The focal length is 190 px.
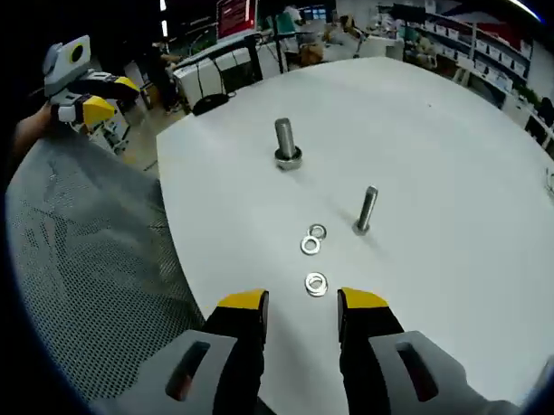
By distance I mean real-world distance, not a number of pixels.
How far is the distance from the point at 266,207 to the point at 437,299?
0.21 meters

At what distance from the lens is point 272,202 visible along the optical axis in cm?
22.5

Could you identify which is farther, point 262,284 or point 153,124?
point 153,124

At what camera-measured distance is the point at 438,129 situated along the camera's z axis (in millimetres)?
256

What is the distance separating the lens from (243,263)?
18.6 cm

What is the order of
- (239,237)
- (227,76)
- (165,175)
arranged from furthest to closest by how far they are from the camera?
(227,76), (165,175), (239,237)

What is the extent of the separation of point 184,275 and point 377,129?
0.36 meters

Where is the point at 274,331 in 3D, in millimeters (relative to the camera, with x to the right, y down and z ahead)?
(-4, 107, 140)

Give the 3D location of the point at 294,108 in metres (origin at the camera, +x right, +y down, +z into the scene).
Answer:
(0.034, -0.207, 0.363)

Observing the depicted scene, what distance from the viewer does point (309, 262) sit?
0.567ft

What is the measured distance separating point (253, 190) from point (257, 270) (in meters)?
0.11

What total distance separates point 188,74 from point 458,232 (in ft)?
7.57

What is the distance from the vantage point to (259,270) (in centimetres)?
17.8

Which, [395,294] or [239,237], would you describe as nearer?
[395,294]

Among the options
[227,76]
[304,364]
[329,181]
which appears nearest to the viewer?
[304,364]

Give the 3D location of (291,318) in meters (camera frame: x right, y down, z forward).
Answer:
(0.011, 0.096, 0.145)

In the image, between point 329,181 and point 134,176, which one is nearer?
point 329,181

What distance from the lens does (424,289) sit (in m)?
0.13

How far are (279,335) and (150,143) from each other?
3.29m

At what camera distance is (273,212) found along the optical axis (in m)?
0.22

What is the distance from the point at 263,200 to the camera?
22.9 cm

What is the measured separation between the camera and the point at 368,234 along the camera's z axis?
0.576 feet

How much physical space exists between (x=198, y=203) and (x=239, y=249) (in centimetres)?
10.1
